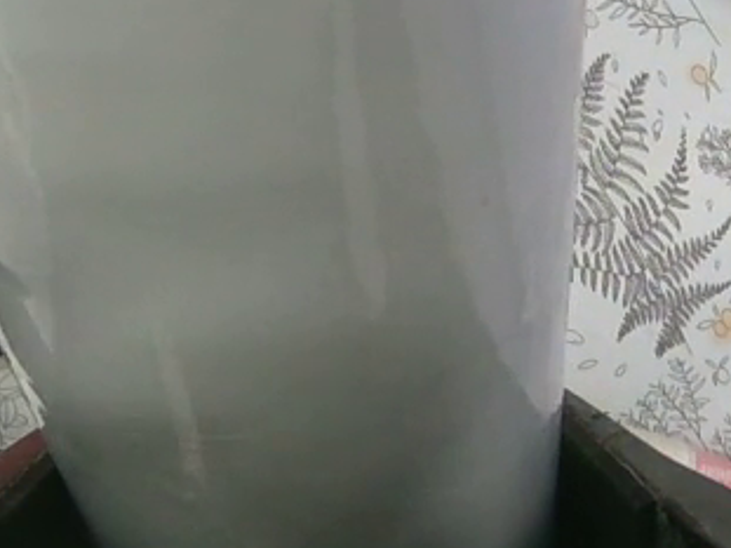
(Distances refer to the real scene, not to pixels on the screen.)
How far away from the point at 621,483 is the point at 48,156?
0.07m

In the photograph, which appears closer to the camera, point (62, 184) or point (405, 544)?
point (62, 184)

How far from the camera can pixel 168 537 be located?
0.09m

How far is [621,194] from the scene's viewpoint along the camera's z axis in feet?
1.27

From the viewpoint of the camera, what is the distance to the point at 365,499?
3.43 inches

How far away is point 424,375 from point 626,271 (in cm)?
31.8

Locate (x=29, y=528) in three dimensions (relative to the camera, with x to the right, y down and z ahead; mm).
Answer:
(-36, 27, 96)

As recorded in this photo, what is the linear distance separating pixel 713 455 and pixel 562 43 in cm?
33.1

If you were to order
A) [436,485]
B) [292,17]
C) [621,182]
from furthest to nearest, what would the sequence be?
[621,182] → [436,485] → [292,17]

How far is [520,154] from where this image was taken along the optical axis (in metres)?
0.07

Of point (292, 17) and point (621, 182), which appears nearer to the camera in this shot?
point (292, 17)

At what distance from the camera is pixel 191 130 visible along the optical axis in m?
0.06

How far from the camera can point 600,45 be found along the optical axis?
0.39 meters

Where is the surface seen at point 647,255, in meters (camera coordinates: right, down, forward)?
(0.117, -0.008, 0.386)

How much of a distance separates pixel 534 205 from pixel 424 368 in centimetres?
1.7

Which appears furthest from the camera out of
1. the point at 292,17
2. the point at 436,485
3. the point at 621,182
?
the point at 621,182

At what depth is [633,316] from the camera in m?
0.38

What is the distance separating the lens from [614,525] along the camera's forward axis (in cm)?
10.3

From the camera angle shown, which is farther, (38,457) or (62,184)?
(38,457)

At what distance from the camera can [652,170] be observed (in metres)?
0.39

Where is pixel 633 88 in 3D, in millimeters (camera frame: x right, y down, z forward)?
(113, -78, 394)
